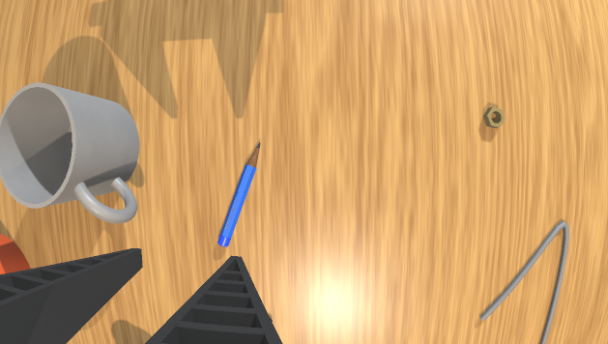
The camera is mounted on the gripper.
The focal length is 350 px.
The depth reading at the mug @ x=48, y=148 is 24 cm.
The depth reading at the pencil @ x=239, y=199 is 26 cm.
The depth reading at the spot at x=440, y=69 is 27 cm.
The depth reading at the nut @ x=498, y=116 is 26 cm.
